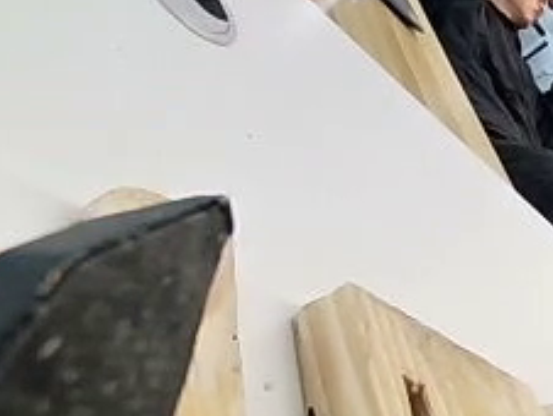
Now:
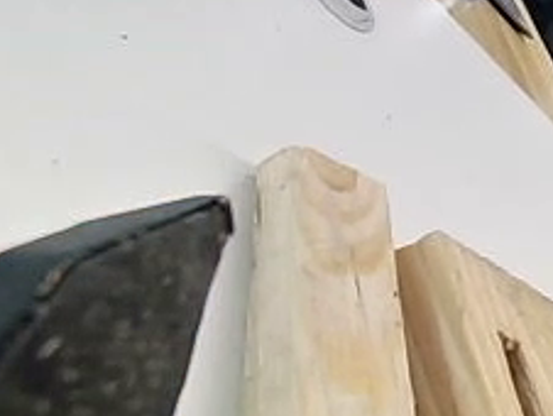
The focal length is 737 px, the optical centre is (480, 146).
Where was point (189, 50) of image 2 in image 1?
[8, 87]
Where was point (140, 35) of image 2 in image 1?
out of view
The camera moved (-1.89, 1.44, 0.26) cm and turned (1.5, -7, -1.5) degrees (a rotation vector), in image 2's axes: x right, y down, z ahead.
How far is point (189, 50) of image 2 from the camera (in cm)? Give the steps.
Match in image 1: (8, 87)
Lens distortion: small
With the camera's turn undone = (8, 87) rotated by (-1.5, 7, 1.5) degrees = (128, 99)
Shift in x = 128 - 189 = -61 px
Pixels from centre = 128 - 480 = -352 px
Depth = (focal length · move right - pixels from centre · move ahead) / shift = (737 · (-1.89) - (-352) · 0.26) / (-61) = (-1392.93 - (-91.52)) / (-61) = -1301.41 / (-61) = 21.3 cm
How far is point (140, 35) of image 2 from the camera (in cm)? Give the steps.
Match in image 1: out of view, so can't triangulate
Depth ≈ 20.3 cm
